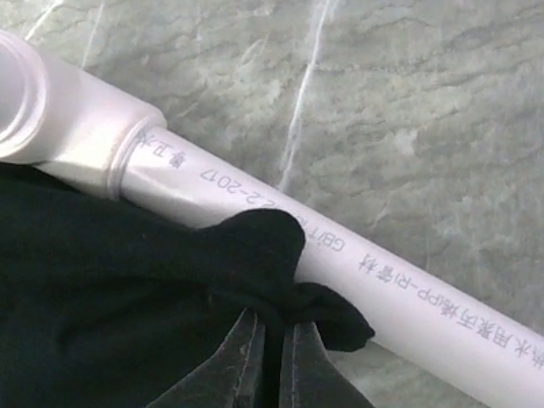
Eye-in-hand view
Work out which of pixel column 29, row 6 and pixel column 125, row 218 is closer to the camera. Pixel column 125, row 218
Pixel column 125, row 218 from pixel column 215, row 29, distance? 7.2 centimetres
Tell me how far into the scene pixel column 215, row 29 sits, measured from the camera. 19.9 centimetres
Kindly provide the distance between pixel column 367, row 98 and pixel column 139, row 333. 10.2 centimetres
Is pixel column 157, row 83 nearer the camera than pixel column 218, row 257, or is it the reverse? Pixel column 218, row 257
